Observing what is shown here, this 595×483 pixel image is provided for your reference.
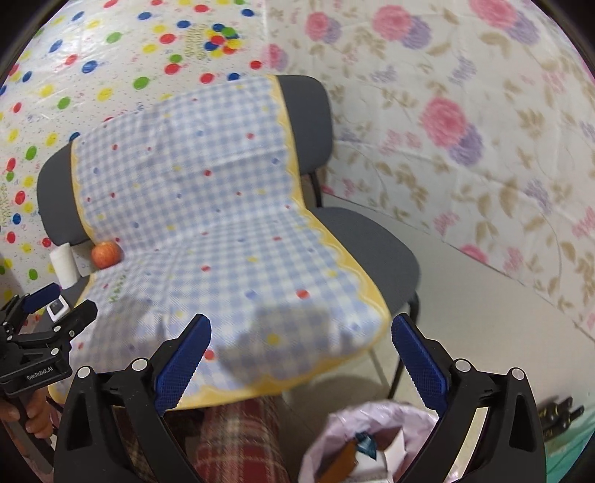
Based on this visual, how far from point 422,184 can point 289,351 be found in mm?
459

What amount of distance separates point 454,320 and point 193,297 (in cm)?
63.8

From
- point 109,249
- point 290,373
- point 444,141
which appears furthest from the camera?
point 109,249

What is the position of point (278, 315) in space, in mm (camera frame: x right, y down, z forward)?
(-27, 79, 280)

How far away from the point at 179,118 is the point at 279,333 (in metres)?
0.501

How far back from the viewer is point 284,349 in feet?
0.833

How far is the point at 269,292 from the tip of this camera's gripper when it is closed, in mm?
194

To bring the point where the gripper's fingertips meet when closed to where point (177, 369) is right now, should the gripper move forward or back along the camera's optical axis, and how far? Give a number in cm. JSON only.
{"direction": "back", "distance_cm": 5.8}

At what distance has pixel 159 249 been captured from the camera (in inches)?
19.70

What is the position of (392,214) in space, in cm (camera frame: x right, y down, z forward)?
(24.9, -10.3, 57.6)

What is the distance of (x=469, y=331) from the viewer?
0.480 m

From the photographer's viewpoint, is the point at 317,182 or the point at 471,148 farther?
the point at 317,182

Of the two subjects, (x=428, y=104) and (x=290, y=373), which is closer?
(x=290, y=373)

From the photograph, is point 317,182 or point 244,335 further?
point 317,182

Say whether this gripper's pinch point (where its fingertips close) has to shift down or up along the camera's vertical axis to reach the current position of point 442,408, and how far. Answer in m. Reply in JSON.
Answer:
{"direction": "down", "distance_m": 0.017}

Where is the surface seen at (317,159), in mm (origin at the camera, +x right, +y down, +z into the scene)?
(44, -230, 528)

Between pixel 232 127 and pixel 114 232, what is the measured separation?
1.293 ft

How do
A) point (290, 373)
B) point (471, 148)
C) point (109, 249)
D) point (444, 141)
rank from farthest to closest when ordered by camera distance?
point (109, 249) > point (444, 141) > point (471, 148) > point (290, 373)

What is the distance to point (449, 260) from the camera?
0.479m

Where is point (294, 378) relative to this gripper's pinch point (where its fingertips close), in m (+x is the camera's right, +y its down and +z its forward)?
(-0.008, 0.119, 0.125)

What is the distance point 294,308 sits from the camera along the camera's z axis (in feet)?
0.946

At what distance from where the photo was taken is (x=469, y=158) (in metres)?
0.341

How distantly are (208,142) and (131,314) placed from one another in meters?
0.390

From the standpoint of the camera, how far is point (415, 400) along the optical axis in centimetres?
52.9

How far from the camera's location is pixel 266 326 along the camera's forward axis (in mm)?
270

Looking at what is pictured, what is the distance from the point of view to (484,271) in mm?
403

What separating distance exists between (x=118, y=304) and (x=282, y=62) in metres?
0.863
